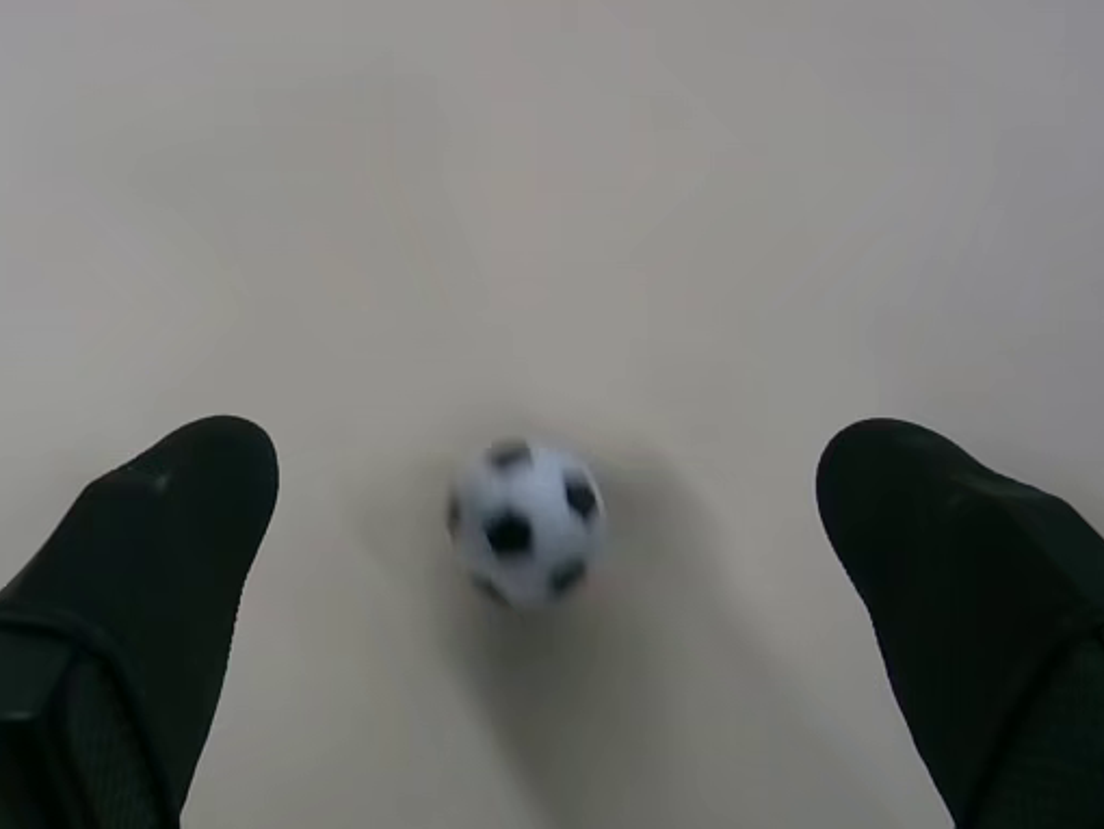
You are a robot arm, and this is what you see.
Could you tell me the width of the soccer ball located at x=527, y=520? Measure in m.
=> 0.022
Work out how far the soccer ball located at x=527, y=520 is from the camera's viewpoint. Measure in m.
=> 0.120
